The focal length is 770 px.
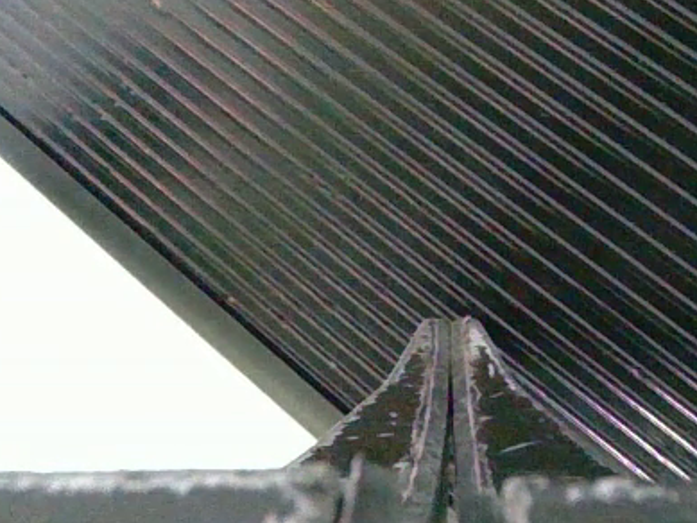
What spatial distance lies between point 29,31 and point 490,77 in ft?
0.377

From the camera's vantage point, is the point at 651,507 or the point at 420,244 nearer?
the point at 651,507

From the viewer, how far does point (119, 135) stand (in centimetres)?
18.2

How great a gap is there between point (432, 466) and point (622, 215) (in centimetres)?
7.0

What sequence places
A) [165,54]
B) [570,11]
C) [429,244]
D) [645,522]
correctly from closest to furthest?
[645,522] < [570,11] < [429,244] < [165,54]

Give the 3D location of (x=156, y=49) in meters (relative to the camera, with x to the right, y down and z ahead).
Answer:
(-0.041, -0.046, 0.174)

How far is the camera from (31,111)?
19.4 cm

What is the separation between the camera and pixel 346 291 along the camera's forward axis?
6.29 inches

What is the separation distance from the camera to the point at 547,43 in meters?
0.131

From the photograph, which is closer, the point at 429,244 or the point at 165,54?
the point at 429,244

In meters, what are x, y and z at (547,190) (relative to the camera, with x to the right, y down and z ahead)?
(0.036, -0.013, 0.135)

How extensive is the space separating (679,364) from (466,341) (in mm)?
38

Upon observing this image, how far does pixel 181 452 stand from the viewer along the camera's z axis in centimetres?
27.7

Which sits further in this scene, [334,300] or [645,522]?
[334,300]

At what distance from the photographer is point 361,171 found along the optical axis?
15.4cm

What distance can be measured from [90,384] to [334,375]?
15.8 centimetres

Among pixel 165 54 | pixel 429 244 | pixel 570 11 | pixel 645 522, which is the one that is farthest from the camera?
pixel 165 54

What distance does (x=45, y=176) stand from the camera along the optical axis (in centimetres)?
19.5

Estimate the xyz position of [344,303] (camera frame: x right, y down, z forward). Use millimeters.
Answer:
(0, 9, 160)

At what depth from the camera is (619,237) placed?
13.0 centimetres

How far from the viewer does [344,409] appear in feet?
0.541

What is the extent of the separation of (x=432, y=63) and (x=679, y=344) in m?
0.068

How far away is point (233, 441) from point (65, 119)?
0.123m
